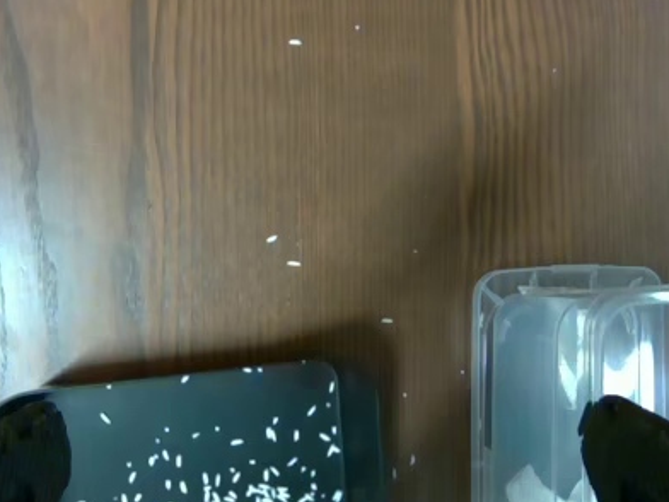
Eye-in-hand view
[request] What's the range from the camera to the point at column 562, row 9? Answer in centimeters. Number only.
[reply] 36.6
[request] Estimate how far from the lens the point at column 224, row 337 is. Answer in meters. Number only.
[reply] 0.307
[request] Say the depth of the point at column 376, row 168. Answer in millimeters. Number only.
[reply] 330
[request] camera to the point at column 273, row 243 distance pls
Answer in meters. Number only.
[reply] 0.314
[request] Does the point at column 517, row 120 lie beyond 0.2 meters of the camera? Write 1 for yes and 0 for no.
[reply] 1
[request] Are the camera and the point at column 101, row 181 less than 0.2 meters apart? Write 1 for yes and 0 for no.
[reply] 0
